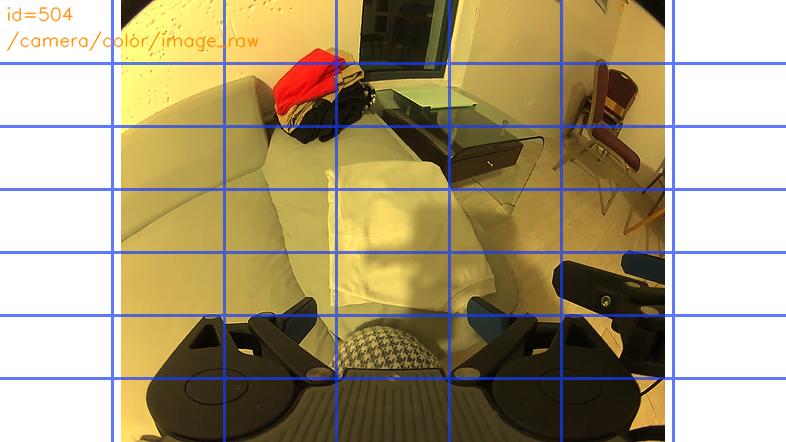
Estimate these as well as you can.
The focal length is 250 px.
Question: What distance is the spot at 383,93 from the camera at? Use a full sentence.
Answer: In this image, the depth of the spot at 383,93 is roughly 31.3 inches.

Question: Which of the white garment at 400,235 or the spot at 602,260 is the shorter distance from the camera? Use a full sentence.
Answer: Of the spot at 602,260 and the white garment at 400,235, the one nearer the lens is the white garment at 400,235.

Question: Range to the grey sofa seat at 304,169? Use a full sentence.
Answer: The grey sofa seat at 304,169 sits 18.4 inches from the camera.

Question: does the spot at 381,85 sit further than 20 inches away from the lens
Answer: yep

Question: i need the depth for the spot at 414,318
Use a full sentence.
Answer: The spot at 414,318 has a depth from the camera of 12.4 inches.

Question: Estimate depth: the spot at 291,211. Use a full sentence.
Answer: The spot at 291,211 sits 17.5 inches from the camera.

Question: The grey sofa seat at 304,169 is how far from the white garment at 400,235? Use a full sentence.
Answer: The grey sofa seat at 304,169 lies at a distance from the white garment at 400,235 of about 10.0 inches.

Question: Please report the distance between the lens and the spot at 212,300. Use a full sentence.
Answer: The spot at 212,300 sits 12.5 inches from the camera.

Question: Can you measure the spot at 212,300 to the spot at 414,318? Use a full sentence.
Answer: distance from the spot at 212,300 to the spot at 414,318 is roughly 12.6 inches

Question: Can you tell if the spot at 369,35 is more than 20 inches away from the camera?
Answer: yep

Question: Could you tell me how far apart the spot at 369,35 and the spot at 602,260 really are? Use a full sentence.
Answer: distance from the spot at 369,35 to the spot at 602,260 is roughly 55.5 inches

